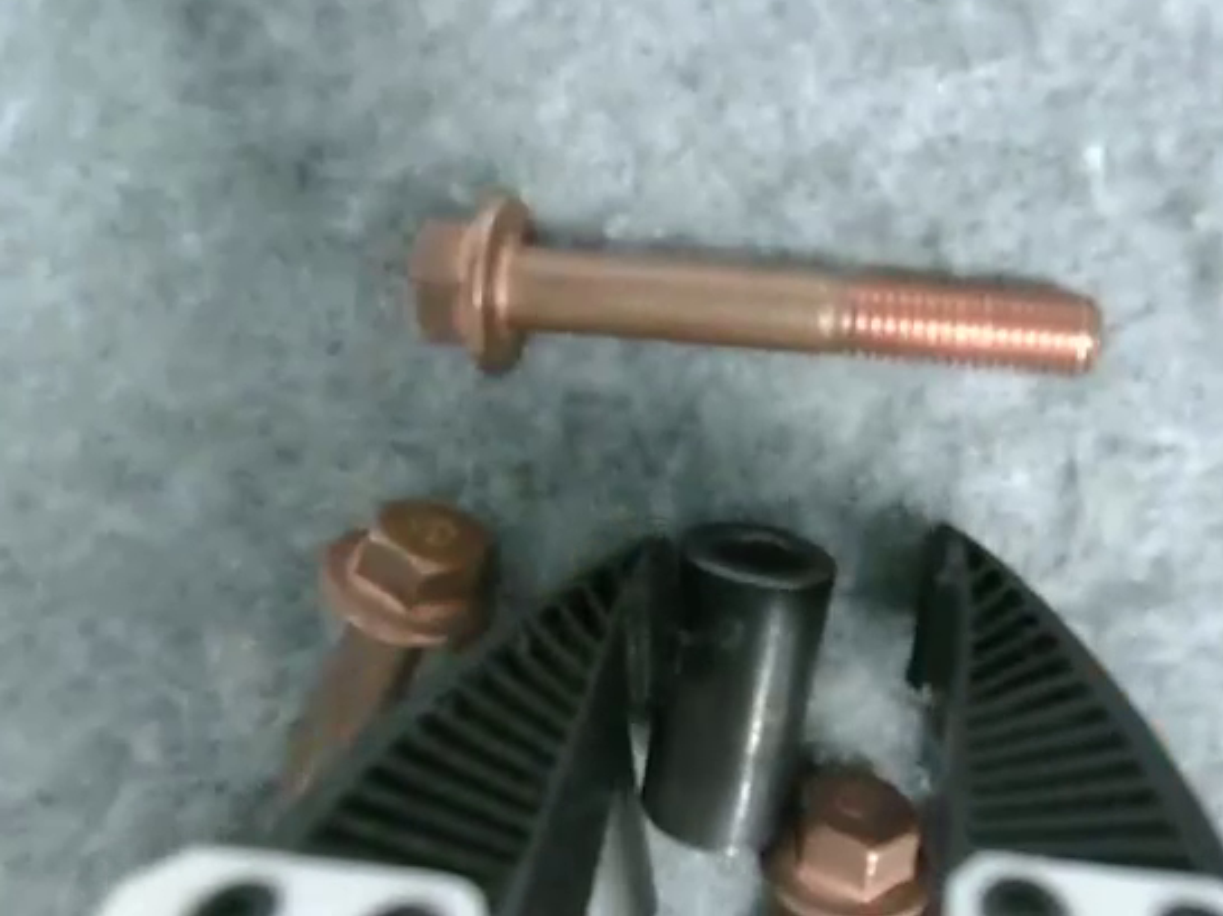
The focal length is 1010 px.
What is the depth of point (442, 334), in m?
0.110
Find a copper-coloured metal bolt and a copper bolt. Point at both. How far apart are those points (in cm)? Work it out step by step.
Copper-coloured metal bolt: pixel (847, 863), depth ≈ 11.2 cm
Copper bolt: pixel (489, 287), depth ≈ 10.7 cm
Offset across the image ≈ 7.4 cm
Depth offset = 11.2 - 10.7 = 0.5 cm
Straight-line distance = √(offset across the image² + depth offset²) = √(7.4² + 0.5²) = 7.4 cm
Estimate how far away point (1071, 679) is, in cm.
9.5
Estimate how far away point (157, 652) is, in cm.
13.7
